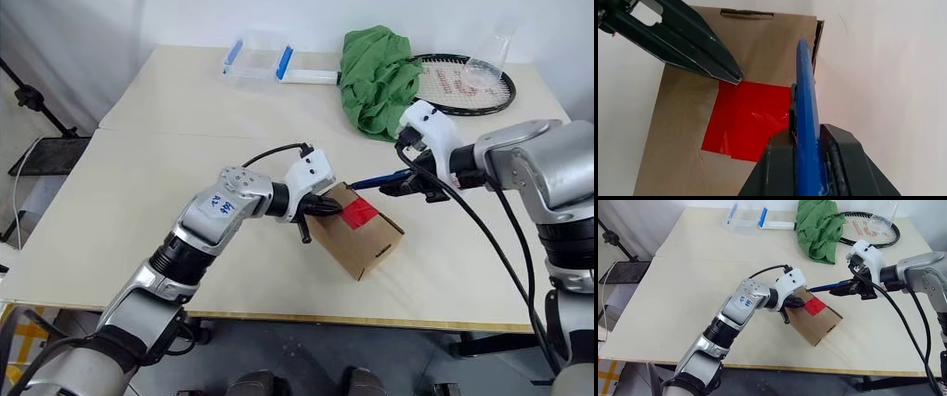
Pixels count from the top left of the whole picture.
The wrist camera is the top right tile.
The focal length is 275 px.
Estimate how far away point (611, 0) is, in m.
0.133
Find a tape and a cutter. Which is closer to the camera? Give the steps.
Tape: pixel (747, 119), depth ≈ 15.5 cm
Cutter: pixel (806, 102), depth ≈ 9.0 cm
Depths: 9.0 < 15.5
Closer to the camera: cutter
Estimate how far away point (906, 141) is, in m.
0.202
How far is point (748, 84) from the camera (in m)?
0.160
